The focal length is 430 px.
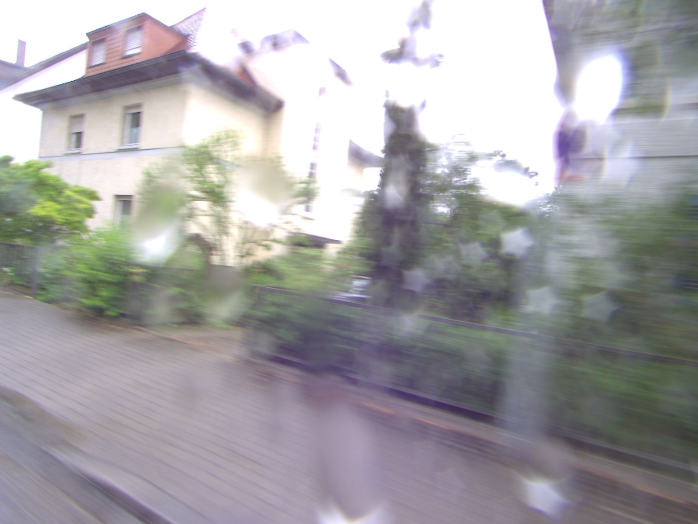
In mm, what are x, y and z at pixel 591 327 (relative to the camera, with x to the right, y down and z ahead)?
(3474, 908, 6084)

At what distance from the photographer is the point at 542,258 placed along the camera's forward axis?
11.4 ft

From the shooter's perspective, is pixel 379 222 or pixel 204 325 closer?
pixel 379 222

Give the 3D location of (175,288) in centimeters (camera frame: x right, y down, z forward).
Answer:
(-312, 46, 779)

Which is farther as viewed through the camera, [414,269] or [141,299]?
[141,299]

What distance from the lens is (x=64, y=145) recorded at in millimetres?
16751

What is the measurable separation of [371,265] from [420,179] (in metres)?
1.26

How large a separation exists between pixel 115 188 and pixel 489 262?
12.3m

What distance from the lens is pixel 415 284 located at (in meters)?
5.66

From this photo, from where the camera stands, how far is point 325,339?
16.6 ft

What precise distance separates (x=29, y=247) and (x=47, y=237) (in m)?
0.44

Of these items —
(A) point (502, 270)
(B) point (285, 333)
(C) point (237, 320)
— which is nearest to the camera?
(B) point (285, 333)

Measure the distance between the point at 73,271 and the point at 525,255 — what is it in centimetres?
1137

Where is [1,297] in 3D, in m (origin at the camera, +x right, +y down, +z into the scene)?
(-7.33, 0.72, 9.21)

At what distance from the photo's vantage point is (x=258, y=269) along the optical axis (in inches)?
483

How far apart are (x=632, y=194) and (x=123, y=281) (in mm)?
8320

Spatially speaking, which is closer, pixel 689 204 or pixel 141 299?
pixel 689 204

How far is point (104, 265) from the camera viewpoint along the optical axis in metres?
7.44

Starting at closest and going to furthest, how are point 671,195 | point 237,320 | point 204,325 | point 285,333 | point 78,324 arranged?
point 285,333 → point 671,195 → point 78,324 → point 204,325 → point 237,320

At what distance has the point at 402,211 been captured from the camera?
18.2 feet

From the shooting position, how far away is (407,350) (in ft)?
14.6

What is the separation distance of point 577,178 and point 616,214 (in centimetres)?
328

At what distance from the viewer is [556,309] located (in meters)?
7.23
